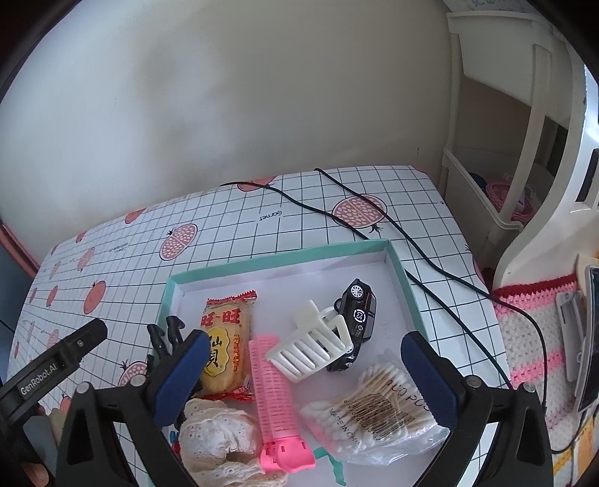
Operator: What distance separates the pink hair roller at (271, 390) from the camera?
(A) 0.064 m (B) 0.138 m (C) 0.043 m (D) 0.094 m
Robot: B
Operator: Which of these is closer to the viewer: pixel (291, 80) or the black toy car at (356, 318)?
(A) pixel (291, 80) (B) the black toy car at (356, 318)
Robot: B
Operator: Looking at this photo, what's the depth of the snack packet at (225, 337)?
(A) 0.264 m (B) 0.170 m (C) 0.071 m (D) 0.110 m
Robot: B
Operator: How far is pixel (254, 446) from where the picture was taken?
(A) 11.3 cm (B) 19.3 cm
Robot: A
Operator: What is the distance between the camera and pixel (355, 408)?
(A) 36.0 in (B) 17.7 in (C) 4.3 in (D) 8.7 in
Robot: C
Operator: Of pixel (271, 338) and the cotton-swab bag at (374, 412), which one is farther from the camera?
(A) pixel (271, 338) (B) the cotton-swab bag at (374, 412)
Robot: A
